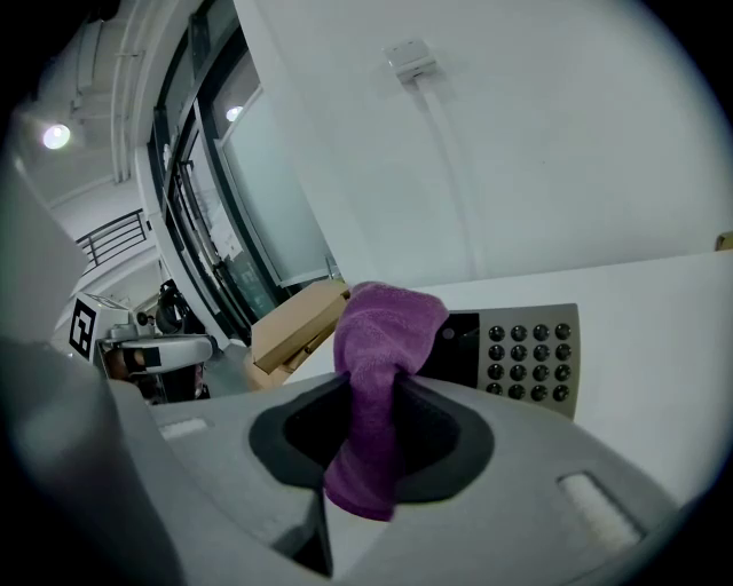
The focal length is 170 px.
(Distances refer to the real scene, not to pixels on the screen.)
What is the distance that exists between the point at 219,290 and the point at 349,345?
7.905 ft

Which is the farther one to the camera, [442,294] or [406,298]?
[442,294]

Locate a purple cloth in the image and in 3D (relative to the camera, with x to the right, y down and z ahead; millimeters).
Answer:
[380,356], at (7, 37, 94)

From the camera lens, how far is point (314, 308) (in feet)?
1.397

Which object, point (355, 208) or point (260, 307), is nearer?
point (355, 208)

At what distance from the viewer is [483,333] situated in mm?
98

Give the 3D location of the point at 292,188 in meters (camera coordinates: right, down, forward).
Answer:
(-0.423, -0.567, 0.833)

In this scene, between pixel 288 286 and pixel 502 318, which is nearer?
pixel 502 318

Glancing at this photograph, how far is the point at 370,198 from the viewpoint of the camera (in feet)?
1.279

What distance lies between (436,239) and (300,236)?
2.824ft

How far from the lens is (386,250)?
440mm

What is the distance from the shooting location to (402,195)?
0.358 metres

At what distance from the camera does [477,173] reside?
0.273 m

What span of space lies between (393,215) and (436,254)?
0.456 ft

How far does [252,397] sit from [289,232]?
113.5 centimetres

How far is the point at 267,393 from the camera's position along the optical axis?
6.7cm

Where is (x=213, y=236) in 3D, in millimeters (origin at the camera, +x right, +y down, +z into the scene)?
(-1596, -556, 1381)

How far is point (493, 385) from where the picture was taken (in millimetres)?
87
